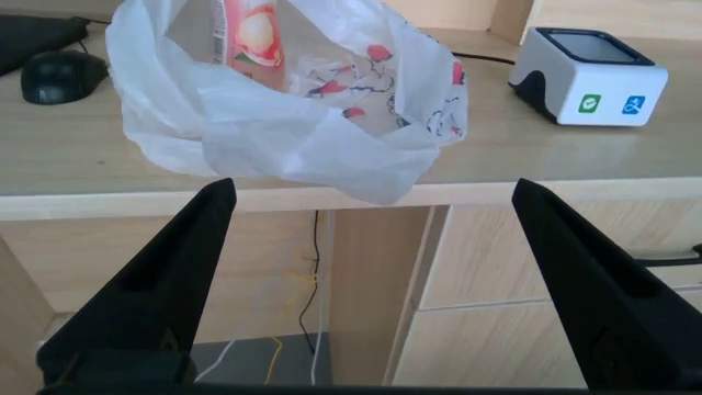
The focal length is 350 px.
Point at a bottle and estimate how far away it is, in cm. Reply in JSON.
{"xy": [249, 51], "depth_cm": 29.8}
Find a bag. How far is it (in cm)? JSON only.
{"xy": [349, 133], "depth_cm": 16.8}
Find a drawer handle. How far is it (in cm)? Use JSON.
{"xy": [671, 261], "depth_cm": 33.4}
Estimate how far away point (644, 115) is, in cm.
32.5
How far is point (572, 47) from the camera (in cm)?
33.5
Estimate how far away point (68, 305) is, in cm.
90.4
